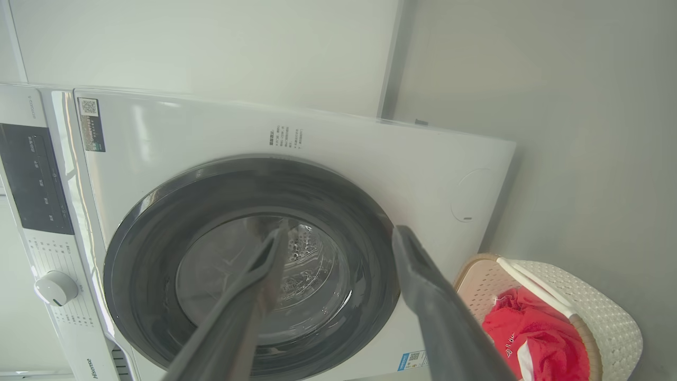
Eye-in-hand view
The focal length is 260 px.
Question: Looking at this photo, is point 200,237 farther from the camera than point 98,122? (Y/N)
Answer: Y

Question: Please tell me the depth of point 100,163 as seen from the camera. I need it in inches. Just the number.
Answer: 13.0

Question: Estimate depth: point 263,156. I need it in inches. Just the number.
Answer: 14.5

Question: If you measured straight from point 98,122 to point 100,163 with a ruler, what would you get (inches)? Just the number.
Answer: 2.1

